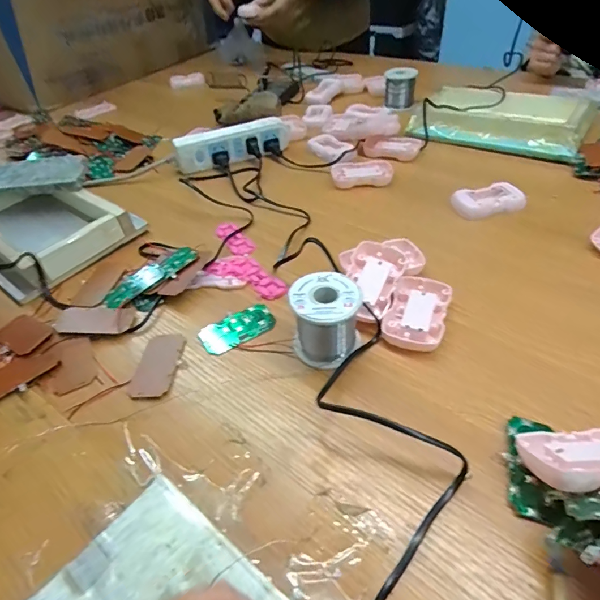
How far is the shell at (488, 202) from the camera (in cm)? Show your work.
Endpoints: (452, 208), (524, 194)
True size ≈ 9.6 cm
Size in pixels = √((524 - 452)² + (208 - 194)²) = 73 px
Focal length ≈ 410 px
Depth = focal length · true size / size in pixels = 410 · 9.6 / 73 = 53.9 cm
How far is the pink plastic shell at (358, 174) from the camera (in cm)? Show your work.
Endpoints: (331, 176), (394, 172)
True size ≈ 9.5 cm
Size in pixels = √((394 - 331)² + (176 - 172)²) = 63 px
Depth = focal length · true size / size in pixels = 410 · 9.5 / 63 = 61.8 cm
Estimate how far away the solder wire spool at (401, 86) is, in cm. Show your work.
Endpoints: (401, 67), (401, 109)
True size ≈ 8.5 cm
Size in pixels = 109 - 67 = 42 px
Depth = focal length · true size / size in pixels = 410 · 8.5 / 42 = 83.0 cm
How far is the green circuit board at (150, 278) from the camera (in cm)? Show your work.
Endpoints: (103, 304), (196, 250)
True size ≈ 12.3 cm
Size in pixels = √((196 - 103)² + (304 - 250)²) = 108 px
Depth = focal length · true size / size in pixels = 410 · 12.3 / 108 = 46.7 cm
